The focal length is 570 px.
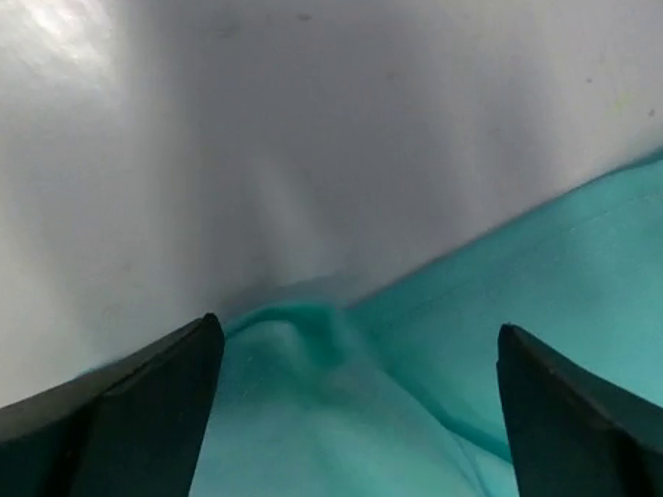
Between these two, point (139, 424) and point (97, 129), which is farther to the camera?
point (97, 129)

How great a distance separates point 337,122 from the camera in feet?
0.456

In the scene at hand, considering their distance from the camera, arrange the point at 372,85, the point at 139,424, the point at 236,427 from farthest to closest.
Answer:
1. the point at 236,427
2. the point at 372,85
3. the point at 139,424

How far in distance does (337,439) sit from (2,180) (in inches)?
5.00

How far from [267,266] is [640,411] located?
3.97 inches

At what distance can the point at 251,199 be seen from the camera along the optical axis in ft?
0.485

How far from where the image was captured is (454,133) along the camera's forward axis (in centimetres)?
14.2

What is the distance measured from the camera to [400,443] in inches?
7.82

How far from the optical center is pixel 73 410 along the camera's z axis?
0.088 metres

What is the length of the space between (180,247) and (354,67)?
0.211 feet

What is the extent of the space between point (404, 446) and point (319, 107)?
4.89 inches

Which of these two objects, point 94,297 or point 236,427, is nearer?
point 94,297

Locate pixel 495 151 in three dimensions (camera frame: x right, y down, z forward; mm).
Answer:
(42, -25, 146)

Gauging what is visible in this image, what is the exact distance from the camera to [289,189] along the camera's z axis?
0.147 metres

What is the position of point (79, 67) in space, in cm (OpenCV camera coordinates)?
(-5.4, -3.9, 12.8)

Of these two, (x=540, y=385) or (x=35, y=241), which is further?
(x=35, y=241)

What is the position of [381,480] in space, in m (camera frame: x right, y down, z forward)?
(0.018, 0.083, 0.201)

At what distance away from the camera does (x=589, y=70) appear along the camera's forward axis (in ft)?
0.449

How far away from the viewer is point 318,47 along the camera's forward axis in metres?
0.129

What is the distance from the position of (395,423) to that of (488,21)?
0.423 ft

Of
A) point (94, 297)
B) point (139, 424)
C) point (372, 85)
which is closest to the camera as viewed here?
point (139, 424)

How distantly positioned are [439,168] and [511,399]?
6.0 centimetres

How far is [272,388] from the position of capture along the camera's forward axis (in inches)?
7.09
